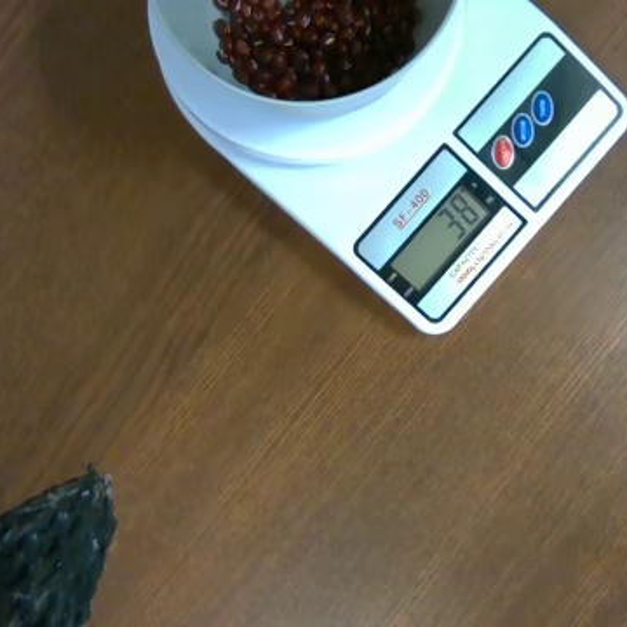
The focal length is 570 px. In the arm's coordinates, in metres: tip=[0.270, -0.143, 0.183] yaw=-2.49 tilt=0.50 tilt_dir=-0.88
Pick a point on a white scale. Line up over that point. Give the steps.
White scale: pixel (425, 180)
Going straight down, the gripper lands at: (392, 397)
Offset right in the image ≈ 0.015 m
Offset up in the image ≈ 0.105 m
Image right, in the arm's axes = (cos(yaw), sin(yaw)) = (cos(-2.49), sin(-2.49)) = (-0.795, -0.606)
Image up, in the arm's axes = (-sin(yaw), cos(yaw)) = (0.606, -0.795)
Move = offset right × image right + offset up × image up = 0.015 × (-0.795, -0.606) + 0.105 × (0.606, -0.795) = (0.052, -0.093) m
Target = tip + move = (0.270, -0.143) + (0.052, -0.093) = (0.322, -0.236) m
Distance to move = √(0.052² + (-0.093)²) = 0.107 m
Already lined up (within 0.02 m)? 0.107 ≥ 0.02, so no
